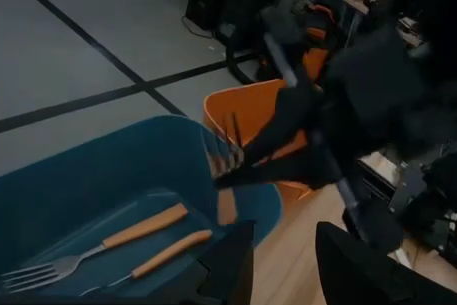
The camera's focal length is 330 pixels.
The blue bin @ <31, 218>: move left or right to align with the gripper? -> right
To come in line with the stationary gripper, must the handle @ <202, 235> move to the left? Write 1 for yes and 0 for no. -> 0
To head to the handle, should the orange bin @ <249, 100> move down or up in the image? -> down
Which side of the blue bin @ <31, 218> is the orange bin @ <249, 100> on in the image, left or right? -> right
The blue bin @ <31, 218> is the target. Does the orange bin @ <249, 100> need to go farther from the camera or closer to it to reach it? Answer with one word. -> closer
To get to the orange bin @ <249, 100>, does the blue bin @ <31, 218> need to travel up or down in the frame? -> up
